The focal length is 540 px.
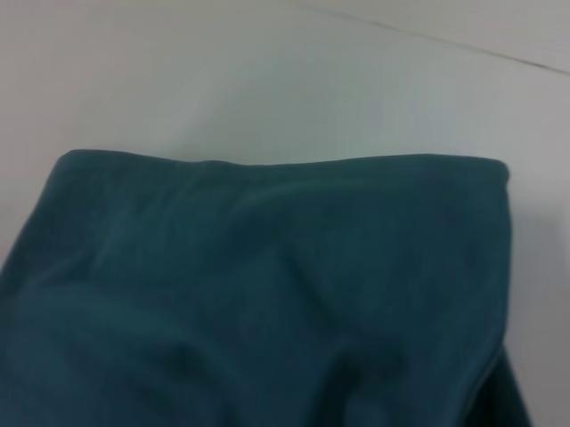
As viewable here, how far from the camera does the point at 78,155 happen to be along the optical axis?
0.371 meters

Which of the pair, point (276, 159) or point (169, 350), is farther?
point (276, 159)

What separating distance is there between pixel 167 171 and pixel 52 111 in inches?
4.85

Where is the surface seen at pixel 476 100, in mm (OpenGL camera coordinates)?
(118, 73, -346)

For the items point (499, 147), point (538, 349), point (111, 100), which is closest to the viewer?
point (538, 349)

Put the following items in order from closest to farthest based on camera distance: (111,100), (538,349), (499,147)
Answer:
(538,349)
(499,147)
(111,100)

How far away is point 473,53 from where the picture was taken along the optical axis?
1.207ft

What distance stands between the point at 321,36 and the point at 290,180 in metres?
0.137

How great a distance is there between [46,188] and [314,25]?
0.225 meters

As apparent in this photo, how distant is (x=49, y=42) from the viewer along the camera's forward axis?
17.92 inches

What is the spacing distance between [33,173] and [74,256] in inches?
3.52

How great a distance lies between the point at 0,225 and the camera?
0.356 meters

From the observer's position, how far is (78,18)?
46.7cm

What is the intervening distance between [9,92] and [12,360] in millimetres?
229

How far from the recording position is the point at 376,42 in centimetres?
39.0

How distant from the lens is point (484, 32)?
377mm

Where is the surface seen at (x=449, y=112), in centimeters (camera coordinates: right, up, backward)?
(10.0, 6.5, -34.4)

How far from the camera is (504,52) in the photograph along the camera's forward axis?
0.364m

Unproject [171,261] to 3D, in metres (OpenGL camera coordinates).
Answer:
(-0.068, -0.027, -0.309)

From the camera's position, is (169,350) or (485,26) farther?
(485,26)

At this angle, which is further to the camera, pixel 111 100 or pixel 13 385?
pixel 111 100

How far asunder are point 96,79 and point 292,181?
196 millimetres

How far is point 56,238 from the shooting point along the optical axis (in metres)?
0.336
